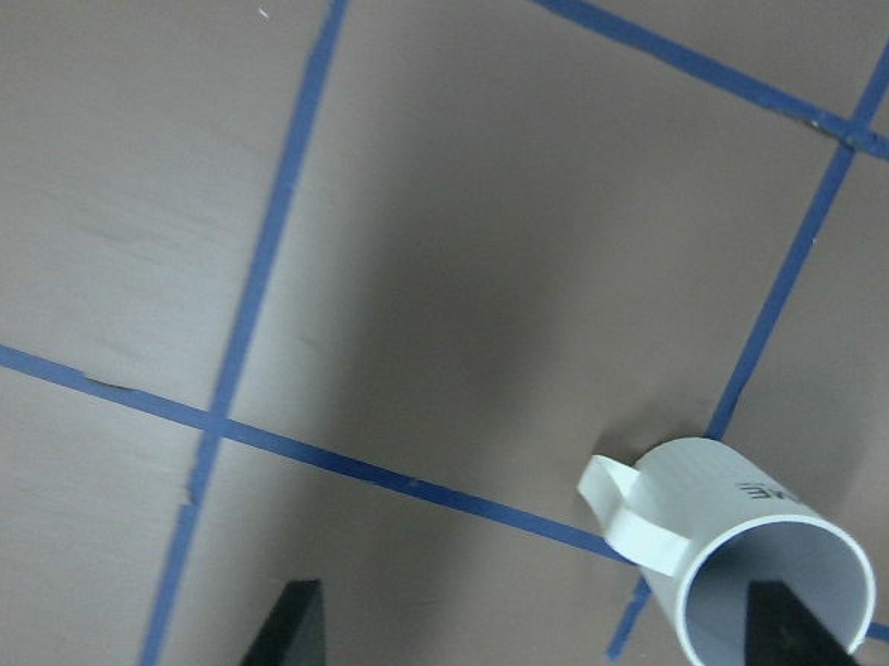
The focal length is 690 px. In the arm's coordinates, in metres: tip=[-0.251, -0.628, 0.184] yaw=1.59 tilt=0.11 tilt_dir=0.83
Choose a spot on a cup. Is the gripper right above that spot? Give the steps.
Cup: at (708, 527)
Where the gripper would land: (471, 393)
Gap right in the picture ≈ 0.090 m
Gap up in the picture ≈ -0.040 m
Picture right, in the arm's axes = (cos(yaw), sin(yaw)) = (cos(1.59), sin(1.59)) = (-0.019, 1.000)
Picture up, in the arm's axes = (-sin(yaw), cos(yaw)) = (-1.000, -0.019)
Move = gap right * picture right + gap up * picture up = 0.090 * (-0.019, 1.000) + (-0.040) * (-1.000, -0.019) = (0.038, 0.091) m
Target = tip + move = (-0.251, -0.628) + (0.038, 0.091) = (-0.213, -0.537) m
Length of the move = sqrt(0.038^2 + 0.091^2) = 0.099 m
Lined up (within 0.02 m)? 0.099 >= 0.02, so no
